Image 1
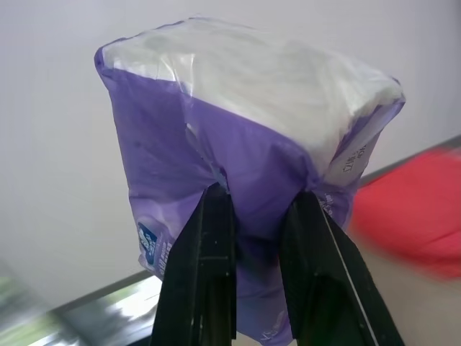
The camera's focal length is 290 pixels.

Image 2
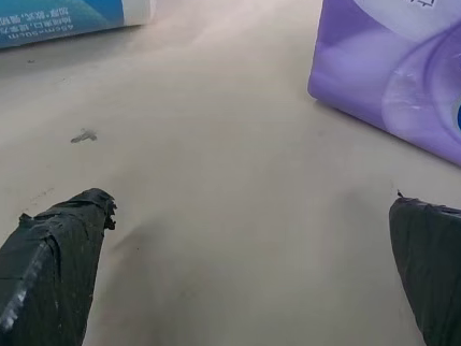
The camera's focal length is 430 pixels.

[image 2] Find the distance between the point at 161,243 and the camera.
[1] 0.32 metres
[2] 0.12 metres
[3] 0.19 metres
[2]
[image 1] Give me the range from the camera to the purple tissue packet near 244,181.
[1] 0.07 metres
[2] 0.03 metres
[1]
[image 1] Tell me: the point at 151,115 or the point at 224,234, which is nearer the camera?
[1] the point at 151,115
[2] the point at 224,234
[2]
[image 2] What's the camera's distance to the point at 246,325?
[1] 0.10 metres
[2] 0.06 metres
[1]
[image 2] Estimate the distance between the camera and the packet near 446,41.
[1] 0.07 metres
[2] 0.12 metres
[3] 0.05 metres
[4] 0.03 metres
[2]
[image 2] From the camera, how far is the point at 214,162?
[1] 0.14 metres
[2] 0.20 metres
[1]
